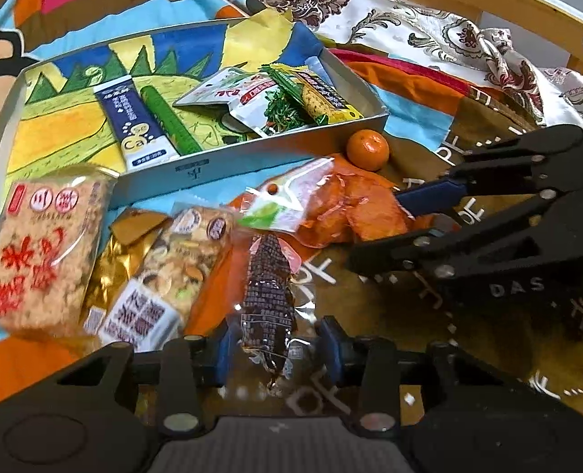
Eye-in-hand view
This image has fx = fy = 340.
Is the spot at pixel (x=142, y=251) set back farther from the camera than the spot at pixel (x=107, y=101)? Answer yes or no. no
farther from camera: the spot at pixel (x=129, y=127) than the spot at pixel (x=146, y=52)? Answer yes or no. no
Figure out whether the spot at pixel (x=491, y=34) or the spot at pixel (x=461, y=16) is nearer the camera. the spot at pixel (x=491, y=34)
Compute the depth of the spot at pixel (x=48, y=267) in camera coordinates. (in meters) about 0.144 m
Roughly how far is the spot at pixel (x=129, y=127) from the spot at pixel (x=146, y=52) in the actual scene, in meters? about 0.157 m
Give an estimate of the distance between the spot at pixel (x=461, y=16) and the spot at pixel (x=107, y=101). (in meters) about 0.483 m
